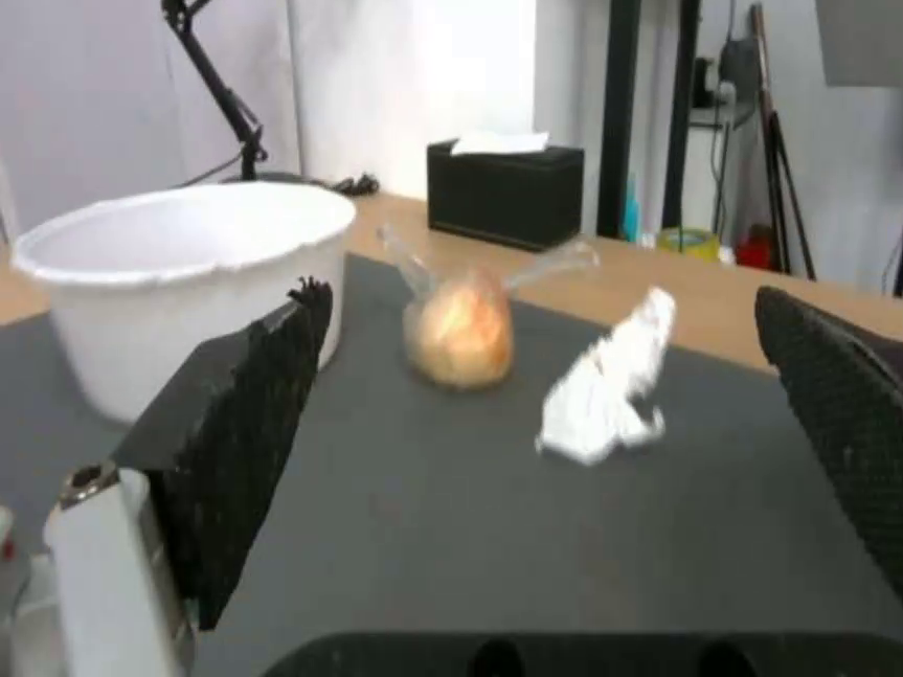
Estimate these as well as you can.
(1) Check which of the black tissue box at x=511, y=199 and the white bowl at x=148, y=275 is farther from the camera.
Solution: Looking at the black tissue box at x=511, y=199 and the white bowl at x=148, y=275, the one further back is the black tissue box.
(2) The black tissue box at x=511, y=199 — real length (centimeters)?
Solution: Based on the photo, the length of the black tissue box at x=511, y=199 is estimated at 23.2 cm.
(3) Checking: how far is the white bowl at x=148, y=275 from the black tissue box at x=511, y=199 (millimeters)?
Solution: Measured point to point, the white bowl at x=148, y=275 and the black tissue box at x=511, y=199 are 475 mm apart.
